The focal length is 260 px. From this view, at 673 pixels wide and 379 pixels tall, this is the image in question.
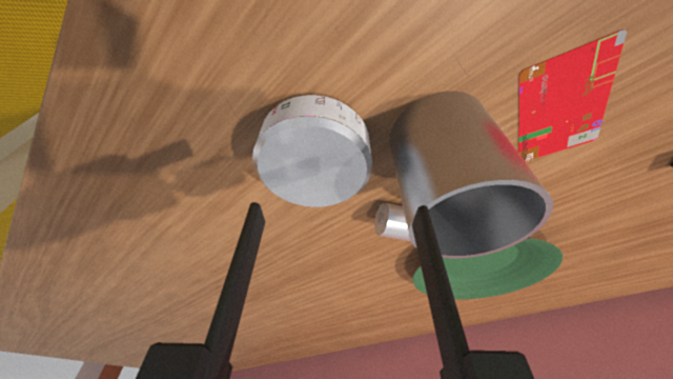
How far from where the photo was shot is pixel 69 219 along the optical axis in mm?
287

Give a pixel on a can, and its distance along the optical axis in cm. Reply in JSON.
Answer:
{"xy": [313, 152], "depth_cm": 16.9}

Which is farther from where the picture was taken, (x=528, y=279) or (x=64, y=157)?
(x=528, y=279)

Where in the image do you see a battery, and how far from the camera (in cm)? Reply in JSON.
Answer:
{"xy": [391, 221], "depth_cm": 23.7}

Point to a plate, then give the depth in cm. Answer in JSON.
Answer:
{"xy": [498, 270], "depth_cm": 35.7}

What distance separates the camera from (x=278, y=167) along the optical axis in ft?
0.588

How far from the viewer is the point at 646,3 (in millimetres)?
137

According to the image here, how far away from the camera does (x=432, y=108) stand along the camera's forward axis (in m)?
0.165

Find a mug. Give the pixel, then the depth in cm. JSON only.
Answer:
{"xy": [459, 159], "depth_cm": 13.0}

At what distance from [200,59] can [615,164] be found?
1.100 ft

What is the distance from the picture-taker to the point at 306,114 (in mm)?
156

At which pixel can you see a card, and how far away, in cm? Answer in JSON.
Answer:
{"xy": [567, 97], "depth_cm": 17.5}

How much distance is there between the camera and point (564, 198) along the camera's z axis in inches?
9.94

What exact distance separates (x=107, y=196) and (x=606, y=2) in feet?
1.332

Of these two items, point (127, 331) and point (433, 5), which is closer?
point (433, 5)

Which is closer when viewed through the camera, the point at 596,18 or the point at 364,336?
the point at 596,18

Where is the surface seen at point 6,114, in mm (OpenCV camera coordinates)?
(-1408, -321, 1097)

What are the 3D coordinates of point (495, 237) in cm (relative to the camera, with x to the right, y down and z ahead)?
(10.2, 3.1, 16.4)

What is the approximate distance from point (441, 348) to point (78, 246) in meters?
0.442

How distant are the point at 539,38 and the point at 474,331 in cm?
60.7

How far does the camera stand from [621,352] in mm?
415

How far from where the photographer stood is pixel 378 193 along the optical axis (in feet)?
0.819
